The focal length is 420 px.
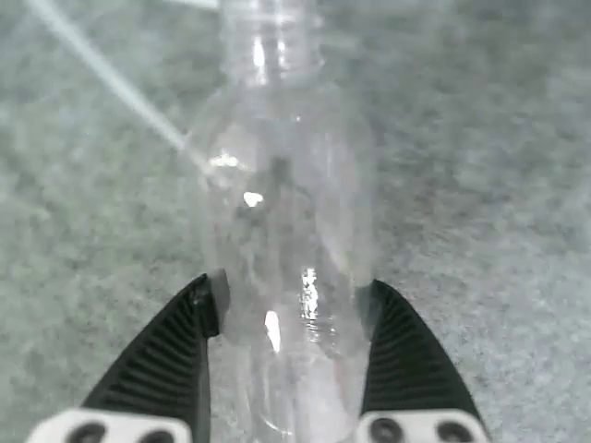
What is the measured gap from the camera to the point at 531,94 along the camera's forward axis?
116mm

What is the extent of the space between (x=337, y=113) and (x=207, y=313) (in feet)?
0.216

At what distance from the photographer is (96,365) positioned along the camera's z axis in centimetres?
15.9

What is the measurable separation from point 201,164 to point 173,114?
0.017 meters

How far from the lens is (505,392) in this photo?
0.159 metres

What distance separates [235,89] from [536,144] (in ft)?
0.287

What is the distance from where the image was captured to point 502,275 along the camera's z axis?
0.139m

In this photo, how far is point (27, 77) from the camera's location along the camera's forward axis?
0.385 feet

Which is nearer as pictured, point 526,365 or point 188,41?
point 188,41

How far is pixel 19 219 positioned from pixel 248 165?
3.17 inches

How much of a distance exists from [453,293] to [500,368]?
1.55 inches

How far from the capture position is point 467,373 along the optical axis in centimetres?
15.6

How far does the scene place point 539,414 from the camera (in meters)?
0.163

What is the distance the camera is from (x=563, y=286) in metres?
0.139

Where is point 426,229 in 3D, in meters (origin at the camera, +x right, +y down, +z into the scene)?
(0.039, 0.002, 0.133)

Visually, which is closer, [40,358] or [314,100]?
[314,100]

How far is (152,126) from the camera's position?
0.122 metres

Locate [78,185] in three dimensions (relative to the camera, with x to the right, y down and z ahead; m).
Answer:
(-0.070, -0.011, 0.130)

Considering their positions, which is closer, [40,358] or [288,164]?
[288,164]

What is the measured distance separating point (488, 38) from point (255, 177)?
2.85 inches

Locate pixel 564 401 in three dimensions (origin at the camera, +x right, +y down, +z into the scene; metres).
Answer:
(0.100, 0.069, 0.160)
